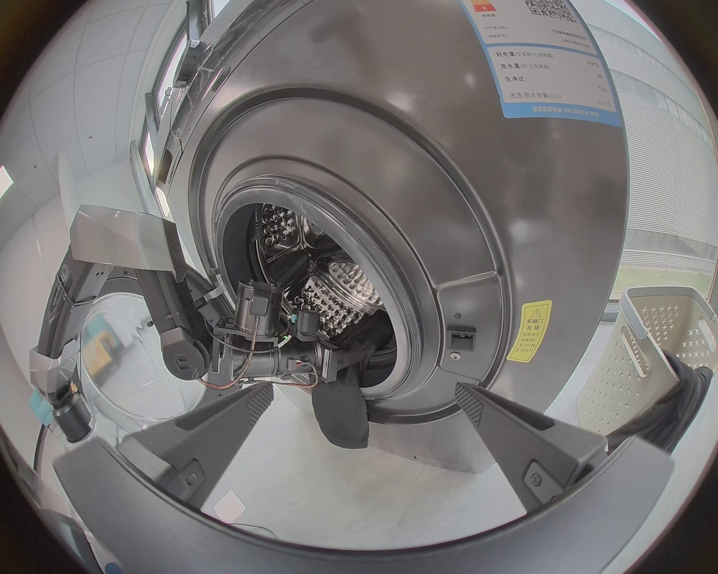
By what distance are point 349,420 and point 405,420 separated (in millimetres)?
85

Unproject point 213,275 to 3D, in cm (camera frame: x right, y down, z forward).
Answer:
(-28.3, -2.2, 32.4)

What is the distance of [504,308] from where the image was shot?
10.4 centimetres

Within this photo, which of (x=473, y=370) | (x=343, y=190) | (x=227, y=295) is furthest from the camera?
(x=227, y=295)

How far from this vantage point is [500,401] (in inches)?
2.41

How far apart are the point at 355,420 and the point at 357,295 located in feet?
1.15

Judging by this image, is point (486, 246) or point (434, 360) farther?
point (434, 360)

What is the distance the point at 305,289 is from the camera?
57.6 cm

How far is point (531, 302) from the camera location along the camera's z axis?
0.09m

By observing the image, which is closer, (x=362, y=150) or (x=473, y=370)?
(x=362, y=150)

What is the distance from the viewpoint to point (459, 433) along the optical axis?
0.680 ft

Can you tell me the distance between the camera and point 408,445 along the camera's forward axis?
314mm

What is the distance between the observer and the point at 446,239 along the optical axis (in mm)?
107

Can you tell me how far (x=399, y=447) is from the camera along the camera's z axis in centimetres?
34.6

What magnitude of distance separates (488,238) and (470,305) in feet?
0.16

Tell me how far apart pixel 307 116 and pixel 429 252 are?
119 mm

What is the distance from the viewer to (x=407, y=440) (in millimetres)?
296

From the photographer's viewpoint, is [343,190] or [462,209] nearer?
[462,209]

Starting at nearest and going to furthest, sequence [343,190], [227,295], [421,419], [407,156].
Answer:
[407,156], [343,190], [421,419], [227,295]

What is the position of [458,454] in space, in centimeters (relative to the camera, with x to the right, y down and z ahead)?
(17.6, 29.8, 25.4)

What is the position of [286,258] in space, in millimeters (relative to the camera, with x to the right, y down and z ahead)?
(-205, -81, 528)

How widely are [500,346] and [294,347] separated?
0.715 ft
